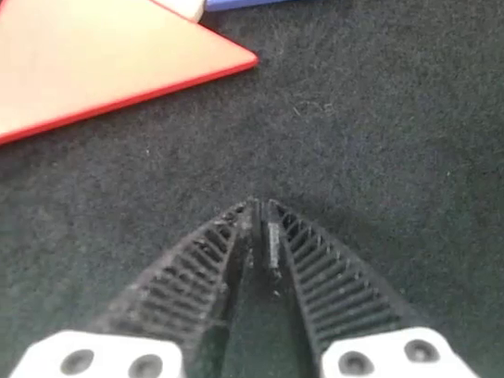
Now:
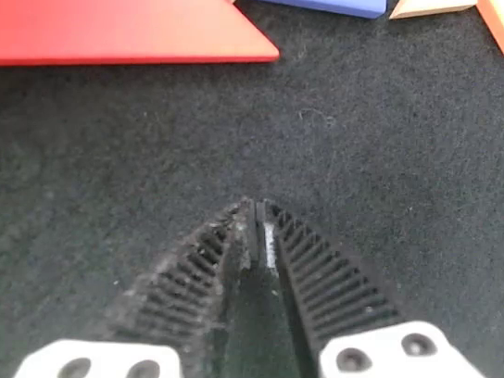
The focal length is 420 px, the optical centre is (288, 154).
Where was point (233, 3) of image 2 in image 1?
[198, 22]
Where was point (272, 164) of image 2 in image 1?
[283, 167]
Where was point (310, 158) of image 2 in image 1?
[321, 151]
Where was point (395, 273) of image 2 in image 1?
[448, 246]
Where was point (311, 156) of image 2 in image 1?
[321, 148]
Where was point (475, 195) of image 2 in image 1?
out of view
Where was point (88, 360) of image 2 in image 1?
on the gripper
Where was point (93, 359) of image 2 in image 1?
on the gripper
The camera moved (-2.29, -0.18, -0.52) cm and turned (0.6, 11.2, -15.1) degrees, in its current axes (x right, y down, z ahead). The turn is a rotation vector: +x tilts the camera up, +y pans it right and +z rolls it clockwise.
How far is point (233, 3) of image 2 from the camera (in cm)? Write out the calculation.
Same point in image 1: (198, 22)
Lens distortion: small
With the camera's turn undone = (198, 22) rotated by (-0.6, -11.2, 15.1) degrees = (149, -11)
Shift in x = 149 − 233 = -84 px
Pixels from centre = 149 − 288 = -139 px
Depth = (focal length × move right − pixels from centre × move ahead) / shift = (420 × (-2.29) − (-139) × (-0.52)) / (-84) = (-961.8 − 72.28) / (-84) = -1034.08 / (-84) = 12.3 cm
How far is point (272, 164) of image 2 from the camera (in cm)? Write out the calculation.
Same point in image 1: (283, 167)
Lens distortion: small
With the camera's turn undone = (283, 167) rotated by (-0.6, -11.2, 15.1) degrees = (197, 159)
Shift in x = 197 − 272 = -75 px
Pixels from centre = 197 − 288 = -91 px
Depth = (focal length × move right − pixels from centre × move ahead) / shift = (420 × (-2.29) − (-91) × (-0.52)) / (-75) = (-961.8 − 47.32) / (-75) = -1009.12 / (-75) = 13.5 cm
